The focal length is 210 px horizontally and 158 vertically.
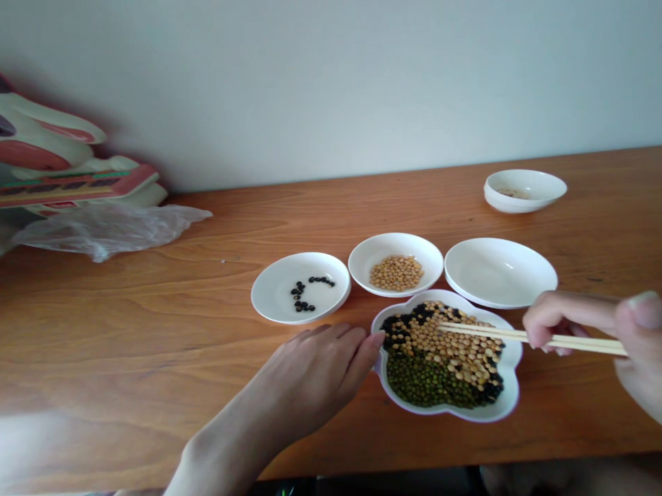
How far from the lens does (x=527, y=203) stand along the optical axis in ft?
0.994

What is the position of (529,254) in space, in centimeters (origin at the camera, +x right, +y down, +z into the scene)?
(23.1, 1.0, 21.0)

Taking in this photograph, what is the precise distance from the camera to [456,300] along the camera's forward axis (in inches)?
8.77

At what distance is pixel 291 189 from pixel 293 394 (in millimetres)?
504

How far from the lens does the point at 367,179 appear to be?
51.3 cm

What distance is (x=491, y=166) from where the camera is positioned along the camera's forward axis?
0.453 meters

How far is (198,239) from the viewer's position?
46.8cm

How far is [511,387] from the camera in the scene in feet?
0.517

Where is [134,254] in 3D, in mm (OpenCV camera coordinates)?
(-355, 17, 477)

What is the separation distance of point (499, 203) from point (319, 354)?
397 mm

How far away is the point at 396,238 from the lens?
0.283 metres

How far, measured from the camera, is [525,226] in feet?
0.989

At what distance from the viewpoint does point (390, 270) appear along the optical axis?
29.4cm

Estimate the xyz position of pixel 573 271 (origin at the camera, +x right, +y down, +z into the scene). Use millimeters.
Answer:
(333, 43, 236)
